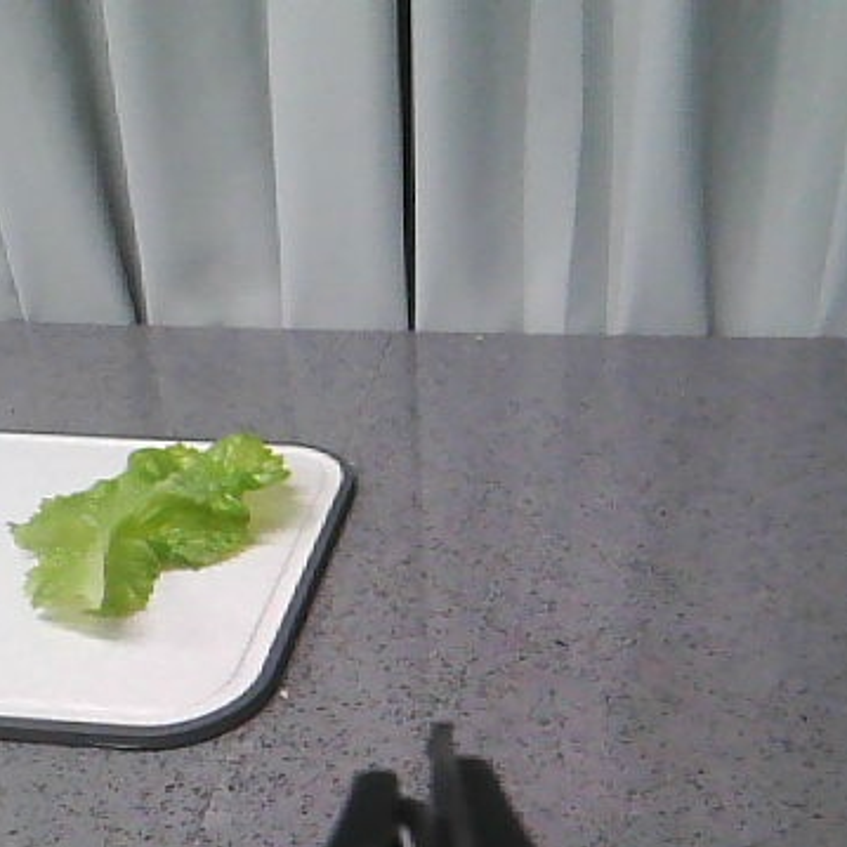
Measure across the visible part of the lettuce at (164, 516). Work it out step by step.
Actual span ~ 13.6 cm
Opposite edges: (27, 590), (277, 456)
Span in pixels = sqrt((277 - 27)**2 + (590 - 456)**2) = 284 px
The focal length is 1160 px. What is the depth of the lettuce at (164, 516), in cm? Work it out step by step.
Distance from the camera = focal length * actual span / span in pixels = 1160 * 13.6 / 284 = 55.5 cm
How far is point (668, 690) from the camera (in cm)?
46.3
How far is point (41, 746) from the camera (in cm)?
44.7
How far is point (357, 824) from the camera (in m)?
0.100
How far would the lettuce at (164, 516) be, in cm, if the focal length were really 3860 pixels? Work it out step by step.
Distance from the camera = focal length * actual span / span in pixels = 3860 * 13.6 / 284 = 184.8 cm
